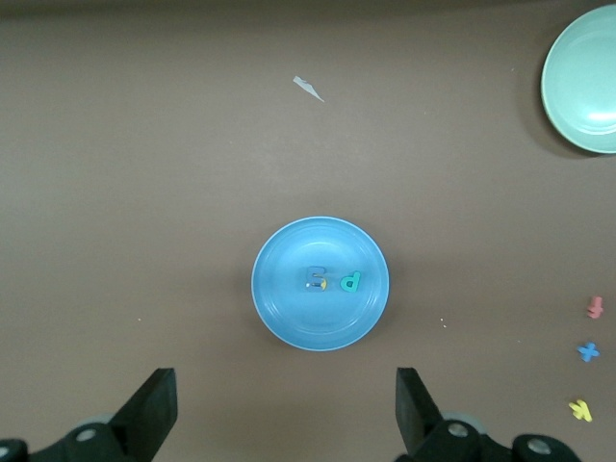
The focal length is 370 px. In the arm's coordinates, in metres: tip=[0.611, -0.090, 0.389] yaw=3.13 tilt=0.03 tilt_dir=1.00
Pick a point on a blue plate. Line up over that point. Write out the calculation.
Blue plate: pixel (320, 271)
Going straight down, the gripper lands at: (308, 247)
Gap right in the picture ≈ 0.016 m
Gap up in the picture ≈ -0.037 m
Picture right, in the arm's axes = (cos(yaw), sin(yaw)) = (cos(3.13), sin(3.13)) = (-1.000, 0.012)
Picture up, in the arm's axes = (-sin(yaw), cos(yaw)) = (-0.012, -1.000)
Move = gap right · picture right + gap up · picture up = 0.016 · (-1.000, 0.012) + (-0.037) · (-0.012, -1.000) = (-0.016, 0.037) m
New position = tip + move = (0.611, -0.090) + (-0.016, 0.037) = (0.595, -0.053) m
Length of the move = √((-0.016)² + 0.037²) = 0.040 m
Already lined up (within 0.02 m)? 0.040 ≥ 0.02, so no
